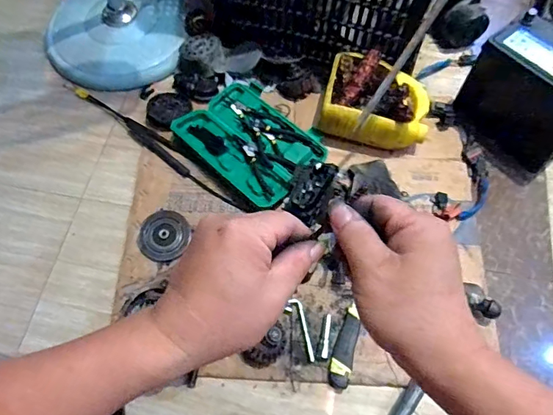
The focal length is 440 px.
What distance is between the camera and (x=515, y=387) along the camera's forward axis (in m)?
0.236

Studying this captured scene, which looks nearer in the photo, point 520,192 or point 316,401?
point 316,401

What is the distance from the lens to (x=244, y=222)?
0.267 meters

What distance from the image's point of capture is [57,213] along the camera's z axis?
892mm

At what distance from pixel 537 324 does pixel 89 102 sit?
1.072 meters

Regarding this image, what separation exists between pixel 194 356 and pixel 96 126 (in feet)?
2.967

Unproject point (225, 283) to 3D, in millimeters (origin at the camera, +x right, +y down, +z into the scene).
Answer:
(-30, 44, 253)

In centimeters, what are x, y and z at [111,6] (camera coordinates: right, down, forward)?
(-41.5, -50.3, 109.0)

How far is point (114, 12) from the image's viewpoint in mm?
1109

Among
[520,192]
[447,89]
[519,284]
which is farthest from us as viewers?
[447,89]

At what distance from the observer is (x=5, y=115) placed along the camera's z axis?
1.046 meters

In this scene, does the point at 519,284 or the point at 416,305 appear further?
the point at 519,284

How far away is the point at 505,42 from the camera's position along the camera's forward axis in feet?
2.796

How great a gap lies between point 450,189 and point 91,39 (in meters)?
0.927

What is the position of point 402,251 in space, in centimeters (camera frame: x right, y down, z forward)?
(7.5, 2.6, 26.6)

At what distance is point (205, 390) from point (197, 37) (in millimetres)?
817

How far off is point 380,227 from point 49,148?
0.938m

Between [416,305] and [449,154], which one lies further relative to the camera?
[449,154]

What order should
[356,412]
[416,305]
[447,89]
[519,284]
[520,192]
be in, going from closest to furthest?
[416,305], [356,412], [519,284], [520,192], [447,89]

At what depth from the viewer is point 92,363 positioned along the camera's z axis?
244 millimetres

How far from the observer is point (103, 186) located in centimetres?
93.2

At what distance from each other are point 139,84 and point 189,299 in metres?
0.925

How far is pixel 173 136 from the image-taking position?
3.196 feet
